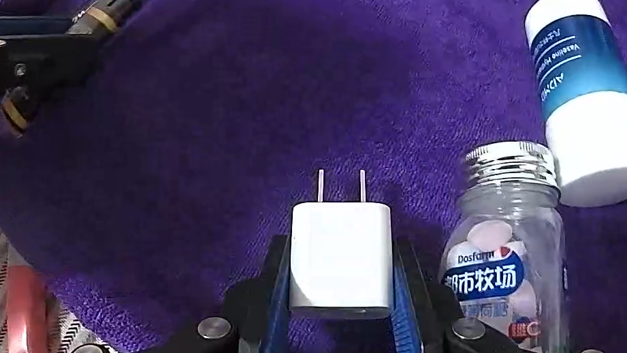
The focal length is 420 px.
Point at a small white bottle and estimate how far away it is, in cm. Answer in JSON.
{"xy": [596, 131], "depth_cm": 11.2}
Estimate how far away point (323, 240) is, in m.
0.105
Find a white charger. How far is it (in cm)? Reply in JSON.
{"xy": [342, 242], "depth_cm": 10.4}
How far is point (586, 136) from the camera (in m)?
0.113
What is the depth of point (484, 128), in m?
0.147
